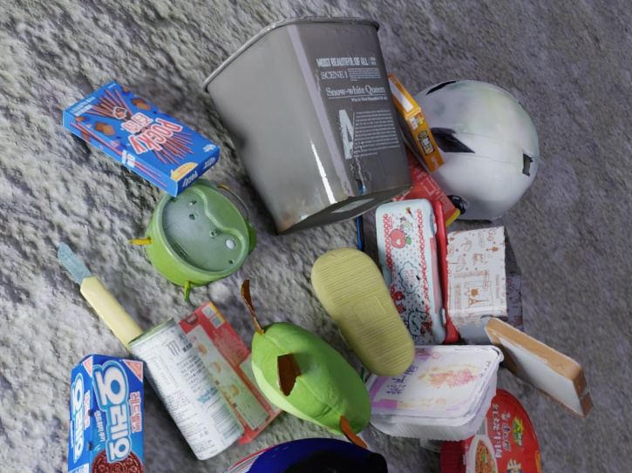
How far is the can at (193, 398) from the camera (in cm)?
84.2
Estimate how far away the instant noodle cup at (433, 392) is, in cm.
100.6
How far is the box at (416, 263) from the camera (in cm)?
110.5
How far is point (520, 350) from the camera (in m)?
1.00
